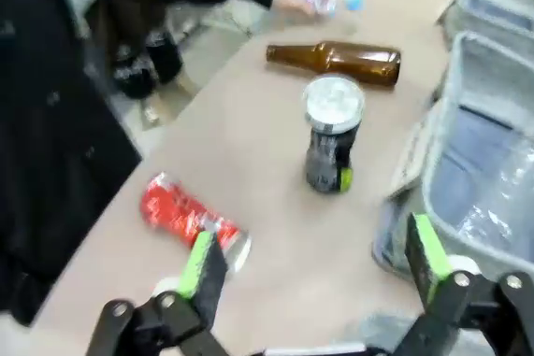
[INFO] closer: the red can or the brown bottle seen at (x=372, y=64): the red can
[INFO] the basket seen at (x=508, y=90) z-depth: 0.403m
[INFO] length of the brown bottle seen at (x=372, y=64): 0.189m
